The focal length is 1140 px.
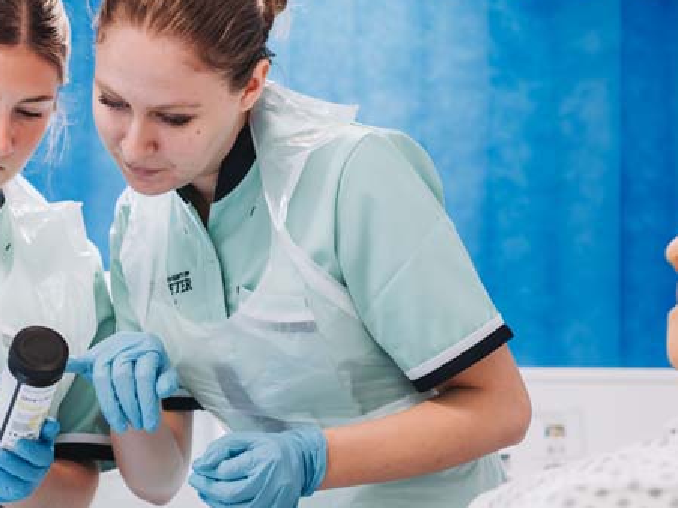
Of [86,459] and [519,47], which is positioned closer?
[86,459]

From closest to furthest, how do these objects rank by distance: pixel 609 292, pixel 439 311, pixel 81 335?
pixel 439 311 → pixel 81 335 → pixel 609 292

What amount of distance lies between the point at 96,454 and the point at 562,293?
128 centimetres

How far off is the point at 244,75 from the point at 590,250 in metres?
1.33

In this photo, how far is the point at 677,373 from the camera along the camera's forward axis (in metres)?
2.36

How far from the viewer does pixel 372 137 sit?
1.31 m

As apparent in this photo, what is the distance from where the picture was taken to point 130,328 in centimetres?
147

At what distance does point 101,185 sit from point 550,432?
1090mm

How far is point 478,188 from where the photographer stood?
8.11 ft

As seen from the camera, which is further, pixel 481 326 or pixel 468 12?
pixel 468 12

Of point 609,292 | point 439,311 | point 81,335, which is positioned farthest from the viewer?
point 609,292

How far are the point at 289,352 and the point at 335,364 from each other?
6 cm

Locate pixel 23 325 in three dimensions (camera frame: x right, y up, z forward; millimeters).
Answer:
(-386, -87, 1394)

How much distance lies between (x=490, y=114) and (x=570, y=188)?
0.24 meters

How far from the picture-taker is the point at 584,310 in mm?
2450

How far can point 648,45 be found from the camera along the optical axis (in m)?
2.53

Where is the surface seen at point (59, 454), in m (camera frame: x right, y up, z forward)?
(-0.36, -0.26, 1.45)

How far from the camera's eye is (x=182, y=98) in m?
1.25

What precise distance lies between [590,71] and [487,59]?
224 millimetres

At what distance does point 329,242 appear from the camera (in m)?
1.29

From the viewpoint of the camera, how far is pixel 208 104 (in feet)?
4.17

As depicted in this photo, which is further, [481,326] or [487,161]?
[487,161]

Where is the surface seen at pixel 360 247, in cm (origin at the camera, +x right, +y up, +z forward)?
(2, 1, 127)
